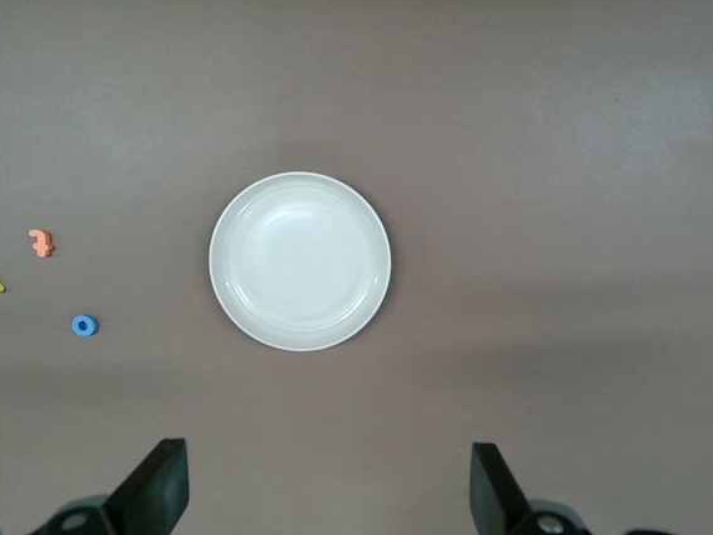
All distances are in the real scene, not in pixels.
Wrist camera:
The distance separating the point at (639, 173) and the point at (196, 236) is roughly 51 centimeters.
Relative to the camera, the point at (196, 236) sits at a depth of 55 centimeters.
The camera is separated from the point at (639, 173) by 54 centimeters.
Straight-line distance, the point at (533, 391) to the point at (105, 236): 53 centimeters.
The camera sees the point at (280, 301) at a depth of 56 centimeters.
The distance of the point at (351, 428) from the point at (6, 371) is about 42 centimeters.
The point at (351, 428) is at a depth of 59 centimeters.
